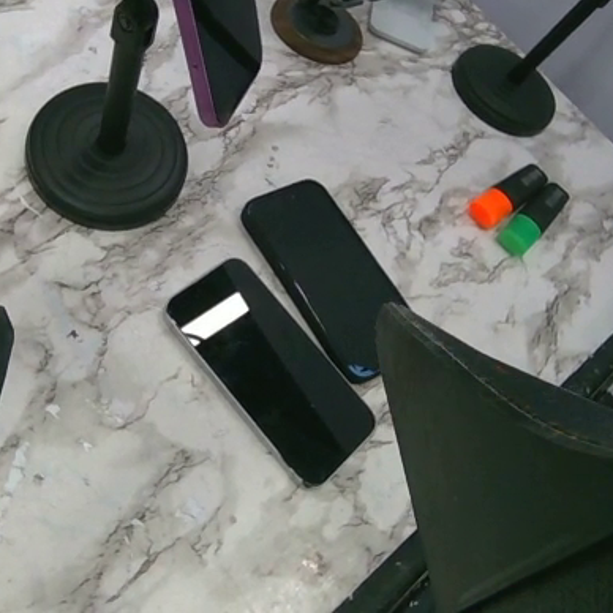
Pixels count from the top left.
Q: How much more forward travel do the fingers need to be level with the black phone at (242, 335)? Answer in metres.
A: Roughly 0.127 metres.
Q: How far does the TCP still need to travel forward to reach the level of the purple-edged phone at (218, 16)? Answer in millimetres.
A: Roughly 171 millimetres.
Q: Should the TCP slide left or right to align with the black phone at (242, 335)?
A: Right.
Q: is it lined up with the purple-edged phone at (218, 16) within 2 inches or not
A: Yes.
